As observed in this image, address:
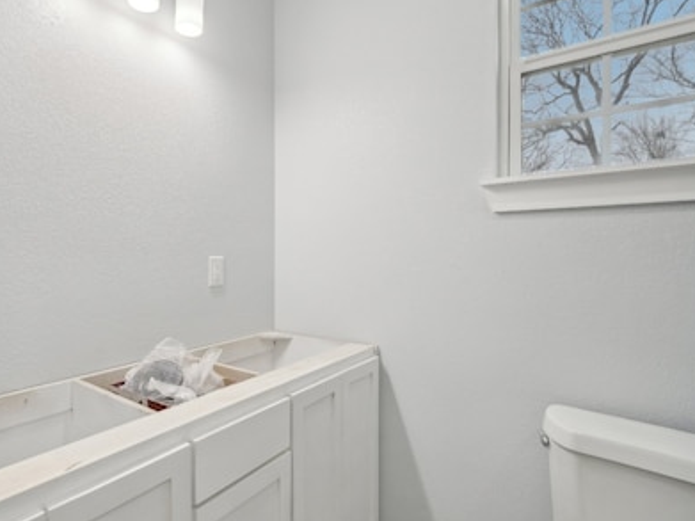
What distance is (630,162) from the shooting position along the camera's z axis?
134 cm

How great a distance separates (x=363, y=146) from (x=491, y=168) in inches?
18.2

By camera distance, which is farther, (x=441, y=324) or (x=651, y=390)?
(x=441, y=324)

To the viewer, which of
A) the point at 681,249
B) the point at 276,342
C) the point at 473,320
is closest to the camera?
the point at 681,249

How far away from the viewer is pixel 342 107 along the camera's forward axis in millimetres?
1646

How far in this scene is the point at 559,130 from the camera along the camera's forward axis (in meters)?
1.45

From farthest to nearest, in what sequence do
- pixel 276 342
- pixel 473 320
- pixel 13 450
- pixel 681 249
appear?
pixel 276 342, pixel 473 320, pixel 681 249, pixel 13 450

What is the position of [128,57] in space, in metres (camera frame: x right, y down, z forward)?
(-0.70, -0.65, 1.15)

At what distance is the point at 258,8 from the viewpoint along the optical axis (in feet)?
5.58

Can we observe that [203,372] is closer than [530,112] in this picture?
Yes

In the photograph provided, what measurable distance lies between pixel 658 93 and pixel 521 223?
493mm

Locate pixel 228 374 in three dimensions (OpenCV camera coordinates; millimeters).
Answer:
(-382, 351, 1202)

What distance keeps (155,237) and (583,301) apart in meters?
1.33

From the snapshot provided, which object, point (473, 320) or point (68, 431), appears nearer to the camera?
point (68, 431)

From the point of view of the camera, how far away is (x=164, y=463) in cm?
73

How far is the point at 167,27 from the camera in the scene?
1278mm

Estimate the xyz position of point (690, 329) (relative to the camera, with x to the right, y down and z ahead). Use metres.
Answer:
(0.84, 0.17, 1.24)

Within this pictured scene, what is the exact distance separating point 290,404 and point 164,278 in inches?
24.5

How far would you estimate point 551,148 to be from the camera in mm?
1455

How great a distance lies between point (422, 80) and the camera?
4.96ft

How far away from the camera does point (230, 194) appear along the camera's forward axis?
1.57m

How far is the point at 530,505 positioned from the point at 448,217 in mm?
928

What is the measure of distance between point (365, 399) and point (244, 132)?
3.78 ft
